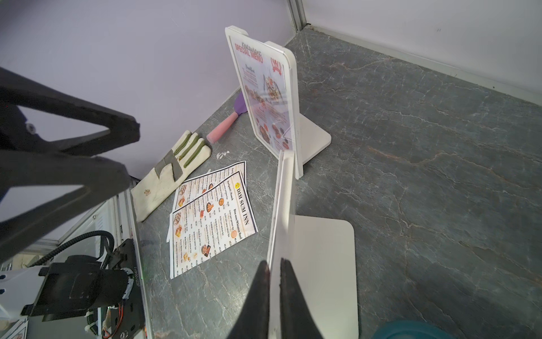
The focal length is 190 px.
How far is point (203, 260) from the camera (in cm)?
37.2
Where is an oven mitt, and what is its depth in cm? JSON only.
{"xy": [189, 153], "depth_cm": 51.1}
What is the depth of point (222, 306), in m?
0.321
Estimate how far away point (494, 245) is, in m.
0.230
